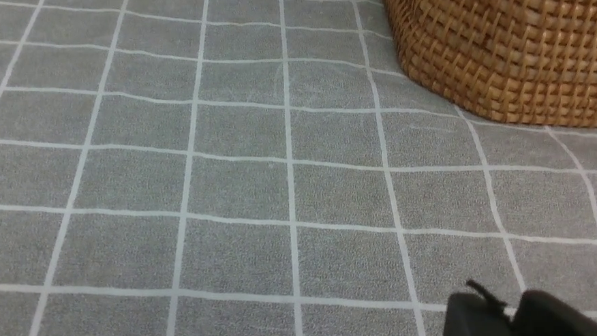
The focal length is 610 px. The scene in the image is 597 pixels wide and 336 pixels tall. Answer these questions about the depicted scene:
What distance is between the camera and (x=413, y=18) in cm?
36.0

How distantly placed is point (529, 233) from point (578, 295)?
0.035 metres

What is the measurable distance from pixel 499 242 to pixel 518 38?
0.106 metres

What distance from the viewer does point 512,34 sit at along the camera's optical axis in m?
0.318

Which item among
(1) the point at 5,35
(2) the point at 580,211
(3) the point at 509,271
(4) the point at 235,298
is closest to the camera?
(4) the point at 235,298

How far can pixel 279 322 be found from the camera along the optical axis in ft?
0.771

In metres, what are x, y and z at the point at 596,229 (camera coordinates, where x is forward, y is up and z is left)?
(0.299, -0.029, -0.140)

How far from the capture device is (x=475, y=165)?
12.64 inches

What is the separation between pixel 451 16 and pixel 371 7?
0.104 metres

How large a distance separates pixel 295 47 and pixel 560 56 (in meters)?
0.147

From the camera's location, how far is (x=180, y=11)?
15.39 inches

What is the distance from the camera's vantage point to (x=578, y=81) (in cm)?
33.1

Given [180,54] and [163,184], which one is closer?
[163,184]

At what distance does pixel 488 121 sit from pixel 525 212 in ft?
0.223

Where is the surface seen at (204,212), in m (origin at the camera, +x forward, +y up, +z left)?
(0.270, -0.020, 0.042)

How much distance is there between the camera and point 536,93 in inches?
13.19

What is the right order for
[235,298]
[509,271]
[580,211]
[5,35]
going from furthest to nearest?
1. [5,35]
2. [580,211]
3. [509,271]
4. [235,298]

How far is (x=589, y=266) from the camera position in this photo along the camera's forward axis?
28.2cm

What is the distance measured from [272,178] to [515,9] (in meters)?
0.145

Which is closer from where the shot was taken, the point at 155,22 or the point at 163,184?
the point at 163,184

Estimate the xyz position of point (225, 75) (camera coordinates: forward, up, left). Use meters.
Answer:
(0.347, 0.052, 0.041)

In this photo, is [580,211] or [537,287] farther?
[580,211]

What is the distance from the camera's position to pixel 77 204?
0.861 feet
